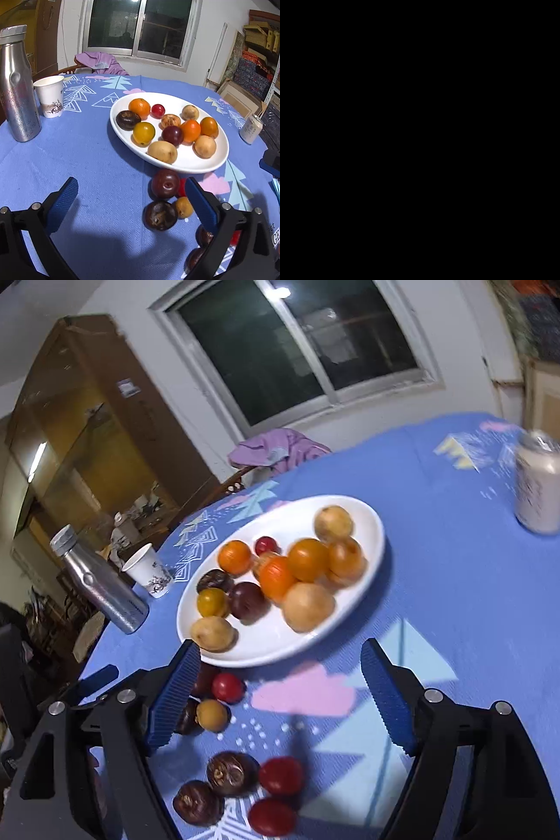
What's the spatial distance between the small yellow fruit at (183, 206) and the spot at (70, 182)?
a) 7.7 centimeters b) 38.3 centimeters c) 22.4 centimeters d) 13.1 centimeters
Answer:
d
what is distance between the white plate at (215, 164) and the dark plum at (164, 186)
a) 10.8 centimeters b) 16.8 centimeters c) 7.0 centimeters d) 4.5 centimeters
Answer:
a
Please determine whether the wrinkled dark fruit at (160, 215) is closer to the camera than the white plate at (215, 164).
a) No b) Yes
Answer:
b
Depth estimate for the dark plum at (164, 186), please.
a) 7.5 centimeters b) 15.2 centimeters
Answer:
b
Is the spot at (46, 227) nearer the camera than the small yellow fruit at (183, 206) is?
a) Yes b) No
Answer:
a
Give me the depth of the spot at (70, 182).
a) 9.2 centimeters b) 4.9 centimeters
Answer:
a
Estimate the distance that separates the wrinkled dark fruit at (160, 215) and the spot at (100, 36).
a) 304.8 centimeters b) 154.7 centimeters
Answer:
b
